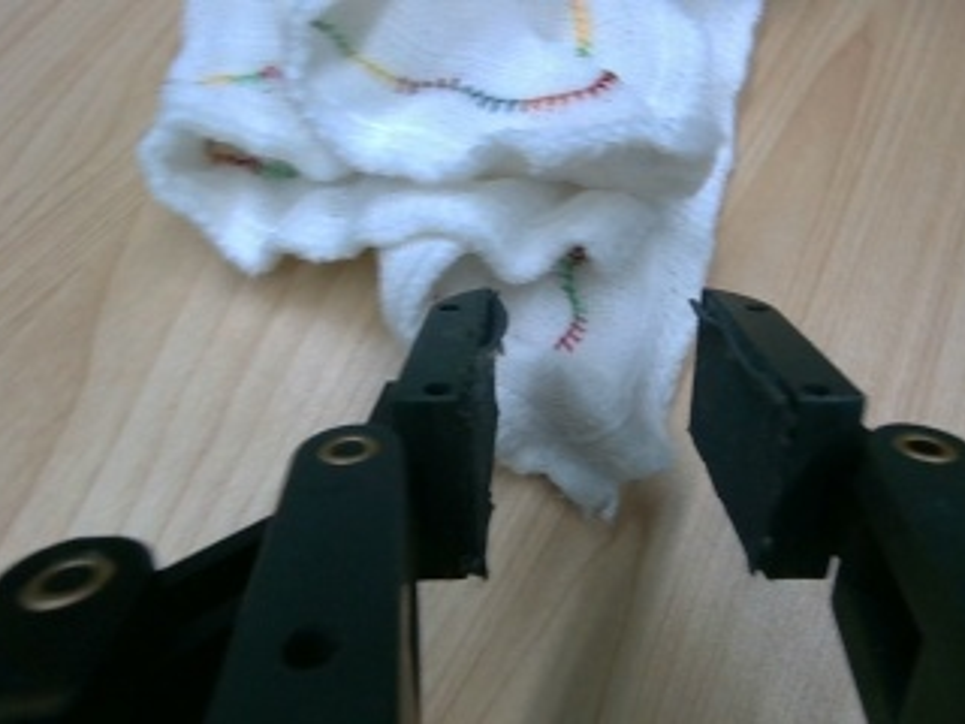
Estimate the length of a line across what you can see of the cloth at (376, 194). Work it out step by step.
Real span ≈ 12.4 cm
Edges: (140, 145), (707, 263)
Span in pixels = sqrt((707 - 140)^2 + (263 - 145)^2) = 579 px
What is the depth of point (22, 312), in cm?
14.2
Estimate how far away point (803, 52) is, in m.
0.173
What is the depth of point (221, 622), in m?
0.063
